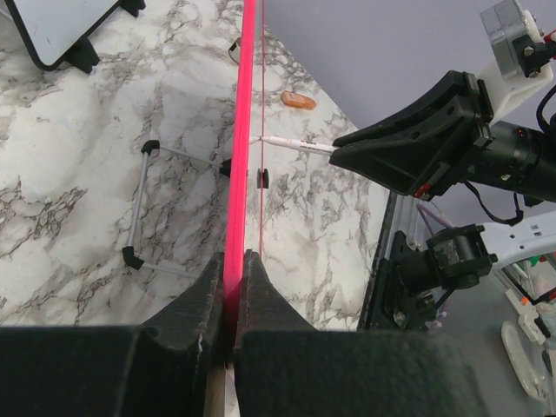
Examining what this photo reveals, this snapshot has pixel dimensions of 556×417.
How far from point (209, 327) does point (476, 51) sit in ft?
2.578

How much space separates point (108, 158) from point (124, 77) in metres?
0.125

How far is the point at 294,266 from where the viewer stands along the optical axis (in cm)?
50.5

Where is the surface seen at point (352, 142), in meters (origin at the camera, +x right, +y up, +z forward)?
(0.070, 0.063, 0.362)

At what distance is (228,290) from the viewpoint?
105 mm

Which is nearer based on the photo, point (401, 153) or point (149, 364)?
point (149, 364)

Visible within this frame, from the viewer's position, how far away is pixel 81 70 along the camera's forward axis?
41.2cm

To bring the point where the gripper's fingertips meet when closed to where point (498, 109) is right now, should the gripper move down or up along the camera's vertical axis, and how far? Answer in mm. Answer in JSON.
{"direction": "up", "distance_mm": 96}

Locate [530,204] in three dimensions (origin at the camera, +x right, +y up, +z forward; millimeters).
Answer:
(243, 4, 376)

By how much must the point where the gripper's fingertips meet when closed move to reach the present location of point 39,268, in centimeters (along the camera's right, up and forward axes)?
(-18.3, -2.9, 15.2)

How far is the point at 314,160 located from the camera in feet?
2.136

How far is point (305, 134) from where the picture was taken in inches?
26.36

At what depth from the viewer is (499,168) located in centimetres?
32.8

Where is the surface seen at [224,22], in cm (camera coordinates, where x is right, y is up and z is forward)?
(-9.5, 32.8, 65.8)

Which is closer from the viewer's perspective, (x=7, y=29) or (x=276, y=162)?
(x=7, y=29)

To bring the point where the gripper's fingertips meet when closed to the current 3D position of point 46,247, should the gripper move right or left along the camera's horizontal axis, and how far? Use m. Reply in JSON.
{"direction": "left", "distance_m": 0.184}

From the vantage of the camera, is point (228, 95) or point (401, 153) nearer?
point (401, 153)

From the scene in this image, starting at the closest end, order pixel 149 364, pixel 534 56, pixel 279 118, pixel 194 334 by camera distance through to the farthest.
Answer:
pixel 149 364 → pixel 194 334 → pixel 534 56 → pixel 279 118

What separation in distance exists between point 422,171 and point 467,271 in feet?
0.904

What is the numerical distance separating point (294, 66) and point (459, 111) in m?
0.522

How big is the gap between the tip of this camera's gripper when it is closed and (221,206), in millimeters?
321

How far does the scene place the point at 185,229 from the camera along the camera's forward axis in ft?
1.358

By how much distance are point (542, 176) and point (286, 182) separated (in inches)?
12.70

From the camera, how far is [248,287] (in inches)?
4.01

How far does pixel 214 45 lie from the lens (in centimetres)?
60.5

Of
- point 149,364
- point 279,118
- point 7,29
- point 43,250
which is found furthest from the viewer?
point 279,118

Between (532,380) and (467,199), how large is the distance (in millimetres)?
399
